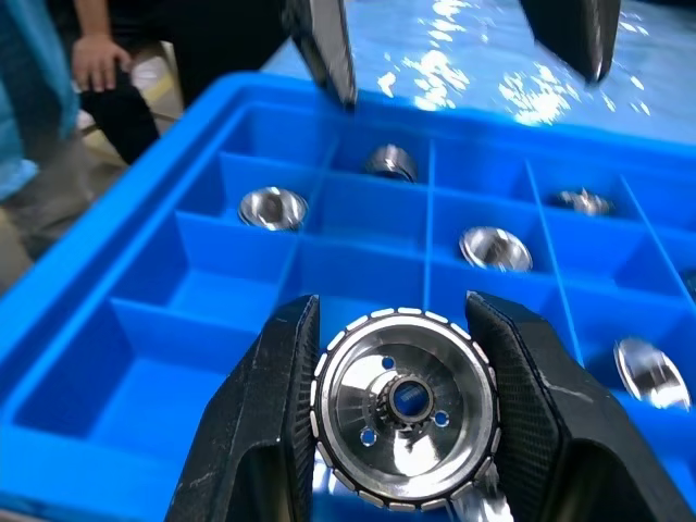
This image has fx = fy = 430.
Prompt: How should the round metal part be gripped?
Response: Firmly, by opposite sides of its rim.

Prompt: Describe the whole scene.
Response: A gripper with black fingers holds a round, shiny metal part with a toothed rim and a hole in its center. Below it is a blue tray split into compartments, some of which hold other shiny metal parts. People are partly visible in the background, next to a glossy, light blue surface.

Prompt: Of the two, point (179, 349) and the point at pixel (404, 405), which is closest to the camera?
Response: The point at pixel (404, 405)

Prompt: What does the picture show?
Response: A gripper is holding a round metal part over a blue compartmented tray containing more metal parts.

